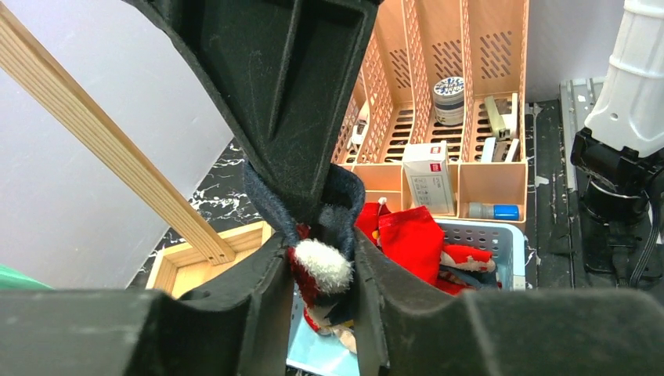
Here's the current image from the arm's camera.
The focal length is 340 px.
> What's the depth to pixel column 413, row 72? Write numbers in words.
Fifty-seven centimetres.
> What's the depth to pixel column 323, row 142? Write numbers in words.
Twelve centimetres.
> What's the depth to pixel column 220, row 163? Write numbers in words.
Eighty-six centimetres.
> What's the depth to pixel column 24, row 150? Write numbers in words.
Fifty-three centimetres.
> What's the depth to pixel column 472, row 204? Write numbers in words.
Forty-nine centimetres.
> What's the depth to pixel column 277, row 338? Write numbers in words.
Nine centimetres.
> From where this photo was taken, how far away is pixel column 95, row 280? Write numbers in words.
Sixty-three centimetres.
